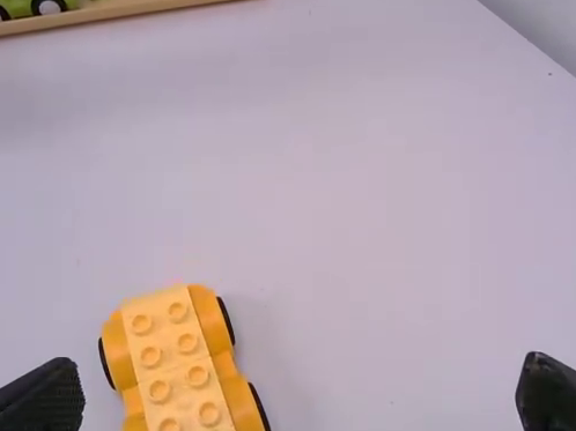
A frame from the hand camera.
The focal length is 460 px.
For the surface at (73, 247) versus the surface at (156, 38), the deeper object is the surface at (156, 38).
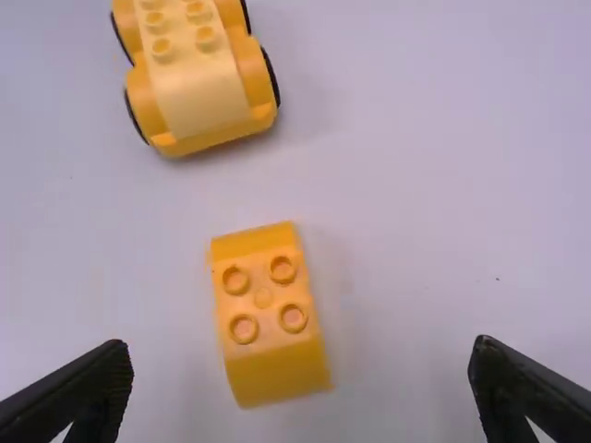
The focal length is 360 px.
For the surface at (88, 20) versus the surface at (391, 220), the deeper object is the surface at (88, 20).
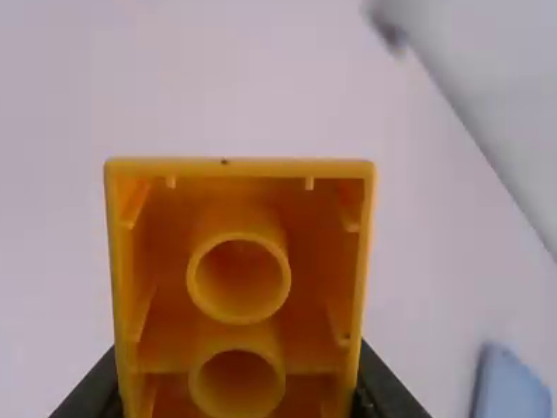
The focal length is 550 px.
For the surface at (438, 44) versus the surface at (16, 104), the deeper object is the surface at (438, 44).
